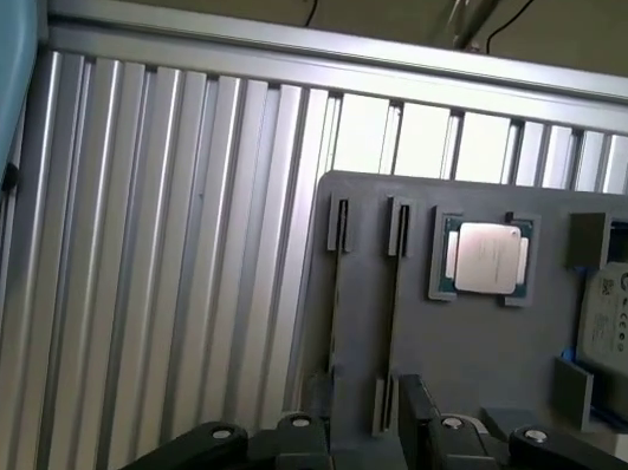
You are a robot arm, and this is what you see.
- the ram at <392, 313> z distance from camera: 29cm
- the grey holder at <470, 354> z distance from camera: 29cm
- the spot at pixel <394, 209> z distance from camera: 27cm
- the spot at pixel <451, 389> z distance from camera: 29cm
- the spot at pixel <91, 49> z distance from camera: 31cm
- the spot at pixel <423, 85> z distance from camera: 30cm
